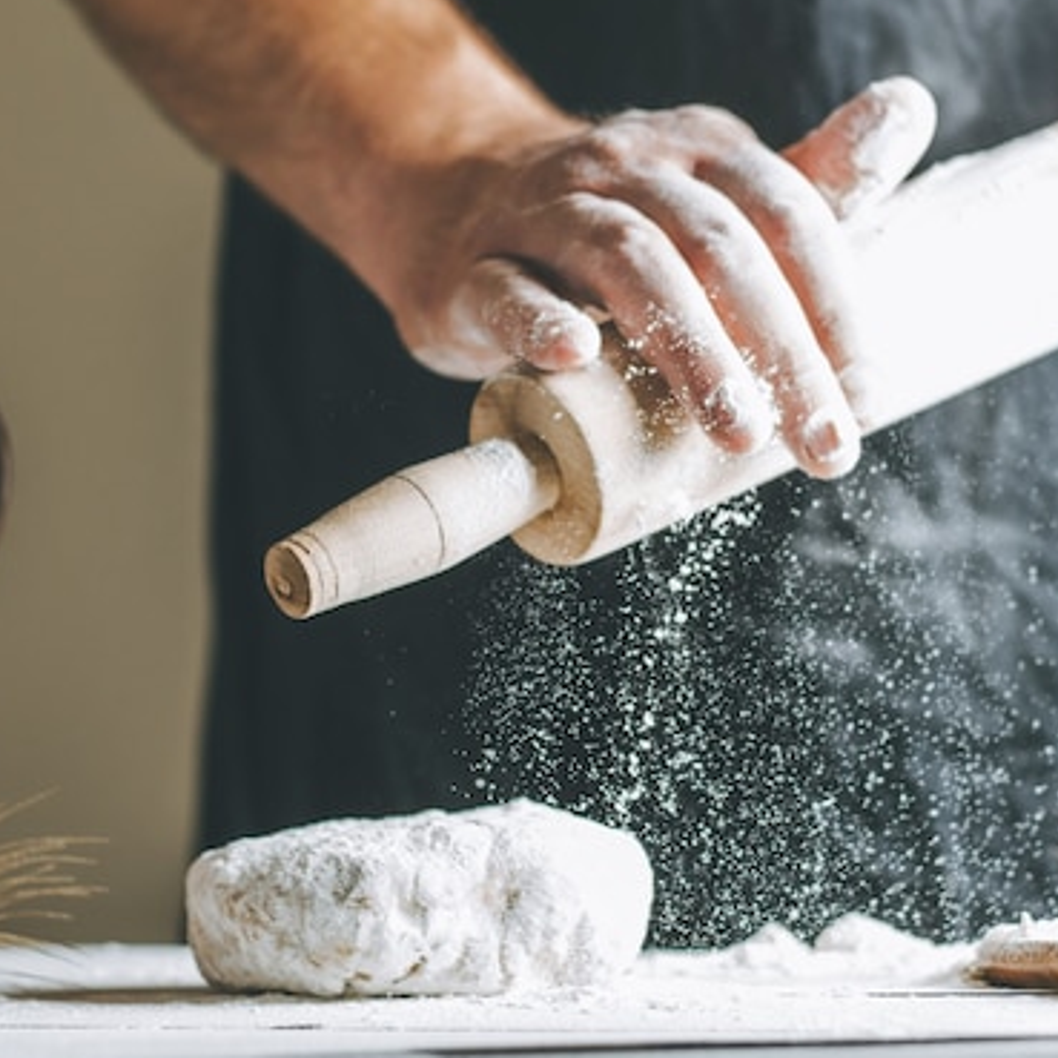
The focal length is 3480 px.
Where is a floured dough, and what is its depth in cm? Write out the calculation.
Pixel: (422, 904)
Opposite edges: (193, 916), (646, 893)
Size in pixels = √((646 - 193)² + (916 - 893)²) = 454 px
True size ≈ 13.8 cm
Depth = focal length · true size / size in pixels = 3480 · 13.8 / 454 = 105.8 cm
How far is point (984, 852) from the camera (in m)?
1.42
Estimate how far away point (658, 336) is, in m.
1.07
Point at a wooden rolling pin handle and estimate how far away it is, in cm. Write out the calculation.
Pixel: (411, 526)
Opposite edges: (268, 589), (551, 463)
Size in pixels = √((551 - 268)² + (589 - 463)²) = 310 px
True size ≈ 9.2 cm
Depth = focal length · true size / size in pixels = 3480 · 9.2 / 310 = 103.3 cm
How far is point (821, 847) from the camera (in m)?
1.37
